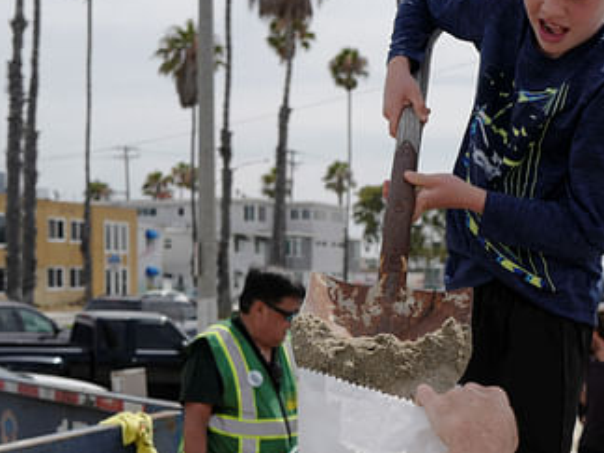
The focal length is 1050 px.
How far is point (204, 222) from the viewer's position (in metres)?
15.0

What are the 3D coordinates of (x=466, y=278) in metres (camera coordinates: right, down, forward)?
(0.37, 0.12, 2.36)

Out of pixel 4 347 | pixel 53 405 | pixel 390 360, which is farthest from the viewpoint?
pixel 4 347

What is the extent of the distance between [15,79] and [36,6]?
3247mm

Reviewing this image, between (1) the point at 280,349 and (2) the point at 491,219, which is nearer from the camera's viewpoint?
(2) the point at 491,219

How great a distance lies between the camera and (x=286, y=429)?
4953 millimetres

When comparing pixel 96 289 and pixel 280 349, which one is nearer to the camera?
pixel 280 349

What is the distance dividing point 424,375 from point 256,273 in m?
2.97

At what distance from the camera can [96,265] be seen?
67672 millimetres

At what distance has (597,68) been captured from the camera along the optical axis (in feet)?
7.09

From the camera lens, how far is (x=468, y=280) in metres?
2.35

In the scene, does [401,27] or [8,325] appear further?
[8,325]

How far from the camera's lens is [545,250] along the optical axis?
215 centimetres

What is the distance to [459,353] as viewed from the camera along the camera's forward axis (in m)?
1.94

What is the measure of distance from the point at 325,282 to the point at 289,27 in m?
33.5

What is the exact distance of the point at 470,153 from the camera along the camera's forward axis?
249 cm

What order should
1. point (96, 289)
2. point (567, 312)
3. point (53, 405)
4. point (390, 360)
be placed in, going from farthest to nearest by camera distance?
point (96, 289) → point (53, 405) → point (567, 312) → point (390, 360)

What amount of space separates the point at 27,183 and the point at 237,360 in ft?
97.4

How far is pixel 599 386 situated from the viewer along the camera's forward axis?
23.6 ft

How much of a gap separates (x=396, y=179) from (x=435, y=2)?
21.6 inches

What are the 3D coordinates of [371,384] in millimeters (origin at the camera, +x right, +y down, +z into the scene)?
(124, 281, 1853)

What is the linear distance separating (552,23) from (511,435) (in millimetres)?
953

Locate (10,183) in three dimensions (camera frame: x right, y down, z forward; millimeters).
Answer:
(-7837, -1101, 30010)
